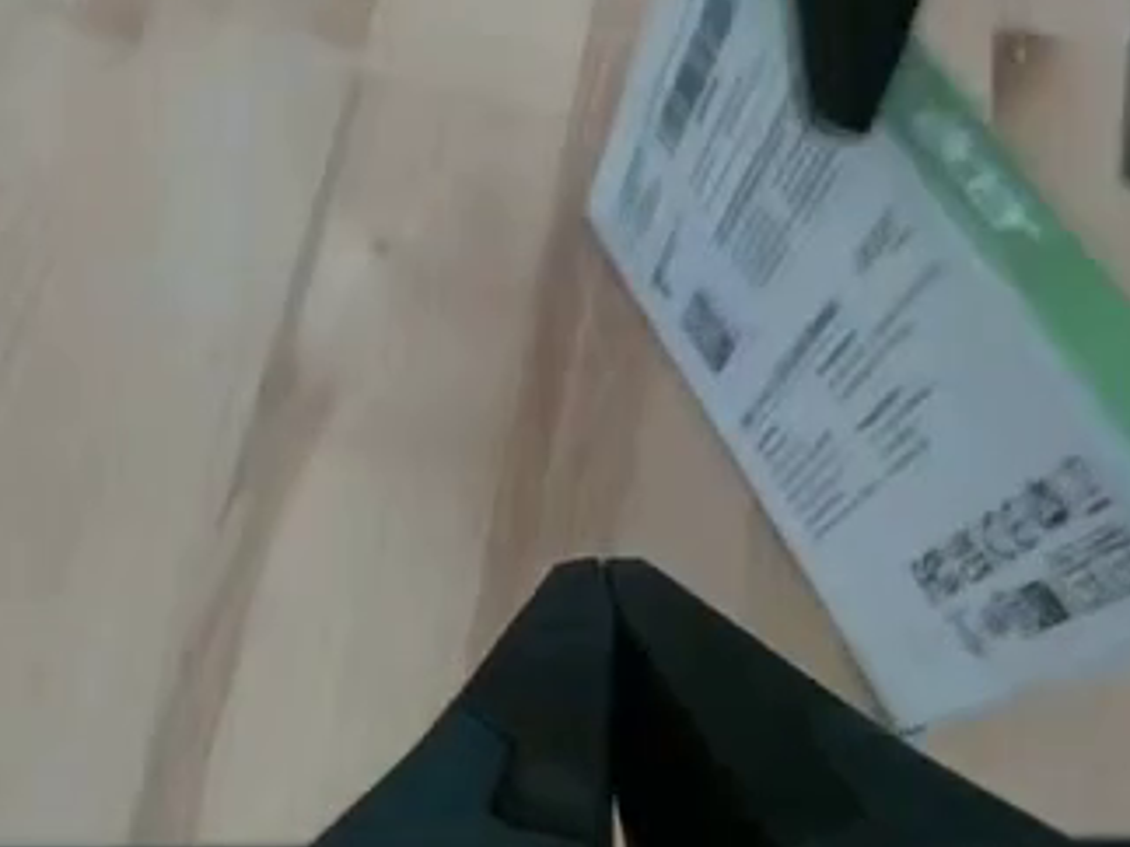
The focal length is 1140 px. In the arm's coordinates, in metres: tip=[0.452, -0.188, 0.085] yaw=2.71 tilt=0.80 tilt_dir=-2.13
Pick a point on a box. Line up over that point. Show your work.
Box: pixel (939, 386)
Spot straight below the gripper: (480, 735)
Gap right in the picture ~ 0.054 m
Gap up in the picture ~ 0.037 m
Picture right, in the arm's axes = (cos(yaw), sin(yaw)) = (cos(2.71), sin(2.71)) = (-0.908, 0.418)
Picture up, in the arm's axes = (-sin(yaw), cos(yaw)) = (-0.418, -0.908)
Move = gap right * picture right + gap up * picture up = 0.054 * (-0.908, 0.418) + 0.037 * (-0.418, -0.908) = (-0.064, -0.011) m
Target = tip + move = (0.452, -0.188) + (-0.064, -0.011) = (0.388, -0.199) m
Distance to move = sqrt((-0.064)**2 + (-0.011)**2) = 0.065 m
Lined up before the move (within 0.02 m)? 0.065 >= 0.02, so no
